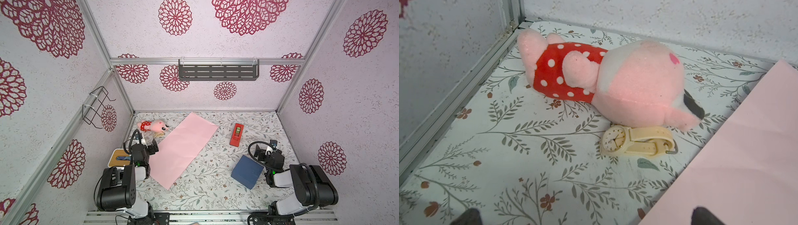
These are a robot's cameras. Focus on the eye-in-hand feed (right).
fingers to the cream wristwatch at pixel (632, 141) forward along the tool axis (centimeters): 11.4
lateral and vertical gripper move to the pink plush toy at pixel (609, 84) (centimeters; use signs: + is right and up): (+2.1, +0.5)
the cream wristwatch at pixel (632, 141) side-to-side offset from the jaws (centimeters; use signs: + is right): +4.6
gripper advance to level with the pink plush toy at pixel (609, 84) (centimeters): 12.3
